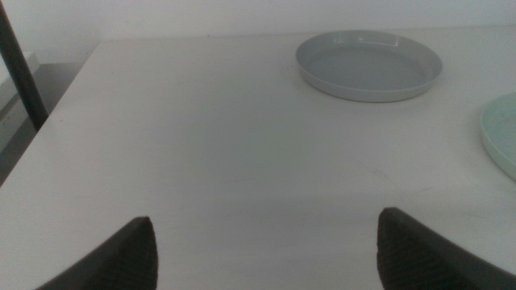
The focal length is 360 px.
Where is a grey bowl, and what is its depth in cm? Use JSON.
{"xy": [368, 65], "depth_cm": 50.0}
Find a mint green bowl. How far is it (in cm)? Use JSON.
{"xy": [502, 134], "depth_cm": 37.2}
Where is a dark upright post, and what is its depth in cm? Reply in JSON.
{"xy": [19, 68], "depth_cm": 37.1}
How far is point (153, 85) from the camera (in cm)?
46.7
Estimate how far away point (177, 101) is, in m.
0.434
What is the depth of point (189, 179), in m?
0.326
